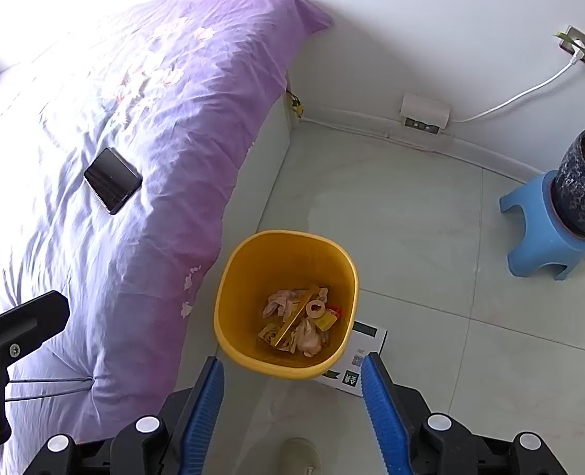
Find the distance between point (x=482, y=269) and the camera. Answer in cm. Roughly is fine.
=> 83 cm
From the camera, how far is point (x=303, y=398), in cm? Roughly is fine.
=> 74 cm
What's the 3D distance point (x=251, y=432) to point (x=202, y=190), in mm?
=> 623 mm
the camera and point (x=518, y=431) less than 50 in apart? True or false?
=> true
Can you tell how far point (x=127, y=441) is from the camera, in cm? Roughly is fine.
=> 6 cm
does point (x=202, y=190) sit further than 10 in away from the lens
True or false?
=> true
